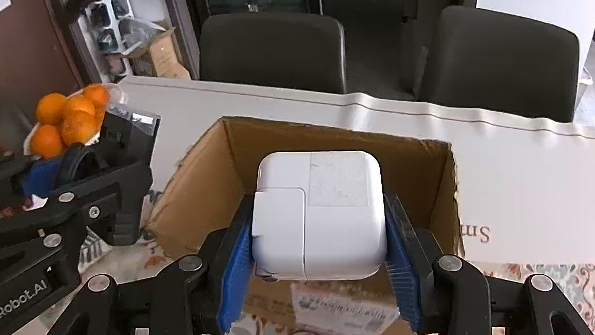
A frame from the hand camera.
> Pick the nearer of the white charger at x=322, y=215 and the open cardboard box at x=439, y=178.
The white charger.
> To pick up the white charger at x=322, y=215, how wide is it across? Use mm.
43 mm.
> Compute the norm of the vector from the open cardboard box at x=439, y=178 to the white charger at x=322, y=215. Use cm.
22.0 cm.
